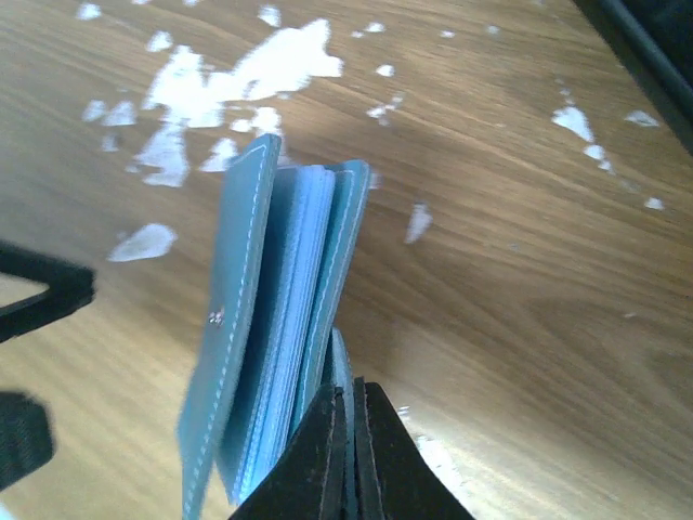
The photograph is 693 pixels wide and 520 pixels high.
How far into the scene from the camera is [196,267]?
17.9cm

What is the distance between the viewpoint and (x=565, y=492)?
0.13 m

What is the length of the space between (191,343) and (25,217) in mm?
121

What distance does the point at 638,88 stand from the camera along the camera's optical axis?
13.0cm

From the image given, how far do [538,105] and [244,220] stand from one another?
0.341 ft

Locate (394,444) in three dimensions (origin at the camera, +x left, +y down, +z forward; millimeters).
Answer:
(-7, 28, 65)

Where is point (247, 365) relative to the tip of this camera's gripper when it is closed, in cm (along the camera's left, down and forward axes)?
(2.7, -0.6, 1.5)

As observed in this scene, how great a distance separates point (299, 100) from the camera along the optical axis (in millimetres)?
168

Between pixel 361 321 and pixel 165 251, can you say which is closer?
pixel 361 321

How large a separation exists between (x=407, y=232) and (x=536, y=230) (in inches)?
1.67

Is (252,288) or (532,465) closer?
(252,288)

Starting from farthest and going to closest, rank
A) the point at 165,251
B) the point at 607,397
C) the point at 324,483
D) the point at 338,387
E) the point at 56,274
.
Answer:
1. the point at 165,251
2. the point at 56,274
3. the point at 607,397
4. the point at 338,387
5. the point at 324,483

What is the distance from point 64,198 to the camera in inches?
8.14

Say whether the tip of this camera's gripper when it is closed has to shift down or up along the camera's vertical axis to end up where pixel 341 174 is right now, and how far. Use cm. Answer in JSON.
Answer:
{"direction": "up", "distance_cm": 5.5}

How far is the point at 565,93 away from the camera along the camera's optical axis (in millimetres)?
137

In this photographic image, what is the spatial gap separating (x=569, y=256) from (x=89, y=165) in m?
0.21

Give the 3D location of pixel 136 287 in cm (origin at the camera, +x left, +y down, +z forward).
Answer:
(9.5, 1.2, 18.9)

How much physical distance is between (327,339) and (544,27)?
0.12 metres

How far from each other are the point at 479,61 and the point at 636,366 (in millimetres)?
111

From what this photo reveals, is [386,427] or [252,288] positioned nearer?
[386,427]

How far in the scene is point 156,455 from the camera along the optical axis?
18.0 centimetres

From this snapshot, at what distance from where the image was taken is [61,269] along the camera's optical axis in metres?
0.15

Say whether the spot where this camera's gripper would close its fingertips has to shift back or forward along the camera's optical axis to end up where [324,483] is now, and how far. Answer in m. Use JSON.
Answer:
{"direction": "back", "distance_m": 0.038}

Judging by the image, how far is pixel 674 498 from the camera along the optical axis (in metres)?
0.12

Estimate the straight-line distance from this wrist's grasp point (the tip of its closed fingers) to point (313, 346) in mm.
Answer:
17

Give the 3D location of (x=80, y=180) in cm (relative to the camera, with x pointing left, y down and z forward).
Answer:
(13.0, -4.0, 20.4)

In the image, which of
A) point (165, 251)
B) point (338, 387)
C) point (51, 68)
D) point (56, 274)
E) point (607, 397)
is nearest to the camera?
point (338, 387)
